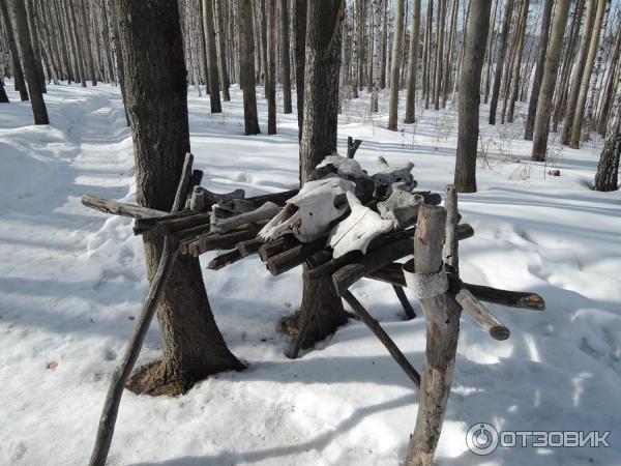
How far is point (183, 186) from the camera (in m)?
2.484
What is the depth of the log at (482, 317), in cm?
135.1
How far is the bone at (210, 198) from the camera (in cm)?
245.5
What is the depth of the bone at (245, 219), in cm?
212.7
